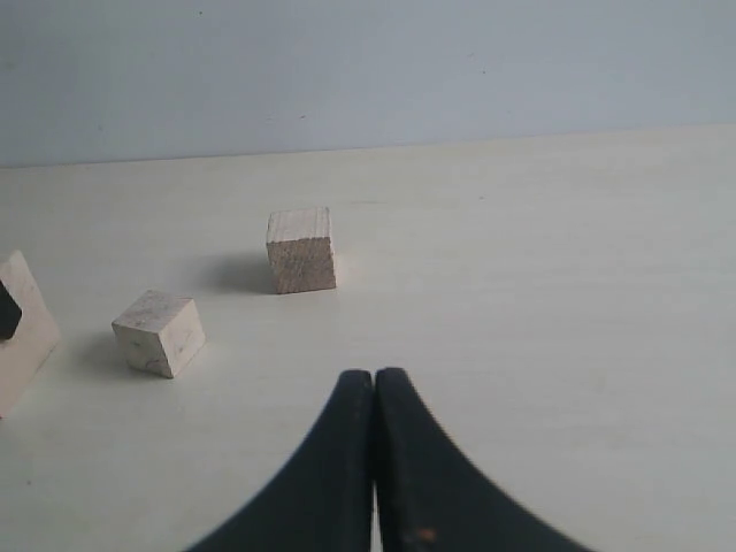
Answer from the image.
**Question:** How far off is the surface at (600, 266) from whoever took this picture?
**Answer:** about 45.3 centimetres

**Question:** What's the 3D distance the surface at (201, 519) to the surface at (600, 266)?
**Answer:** about 33.8 centimetres

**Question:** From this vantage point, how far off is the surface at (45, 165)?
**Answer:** about 73.0 centimetres

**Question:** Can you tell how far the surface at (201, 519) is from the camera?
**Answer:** about 29.8 centimetres

